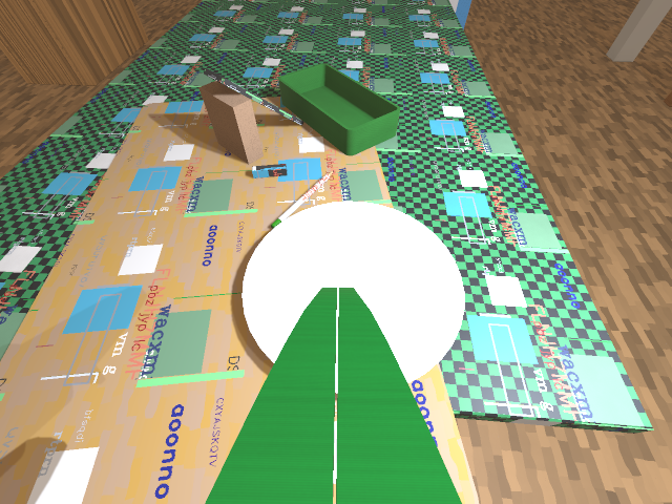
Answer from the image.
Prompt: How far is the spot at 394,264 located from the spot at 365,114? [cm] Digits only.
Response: 34.7

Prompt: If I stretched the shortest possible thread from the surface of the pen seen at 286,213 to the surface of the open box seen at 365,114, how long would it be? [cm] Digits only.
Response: 5.0

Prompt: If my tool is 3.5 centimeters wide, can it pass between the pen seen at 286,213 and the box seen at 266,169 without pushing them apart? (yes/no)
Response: yes

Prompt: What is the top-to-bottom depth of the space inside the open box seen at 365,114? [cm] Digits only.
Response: 4.3

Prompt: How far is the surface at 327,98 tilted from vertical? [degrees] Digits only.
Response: 90

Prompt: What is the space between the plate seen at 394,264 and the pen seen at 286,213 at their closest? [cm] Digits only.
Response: 1.5

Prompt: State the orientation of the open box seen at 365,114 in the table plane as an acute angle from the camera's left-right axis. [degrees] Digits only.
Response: 54

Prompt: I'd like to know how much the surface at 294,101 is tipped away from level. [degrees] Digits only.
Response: 90

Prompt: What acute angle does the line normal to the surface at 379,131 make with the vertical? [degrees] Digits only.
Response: 90

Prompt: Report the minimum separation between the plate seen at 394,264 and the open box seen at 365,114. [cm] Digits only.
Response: 12.8

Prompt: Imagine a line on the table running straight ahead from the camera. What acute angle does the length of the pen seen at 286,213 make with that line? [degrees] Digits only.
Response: 35

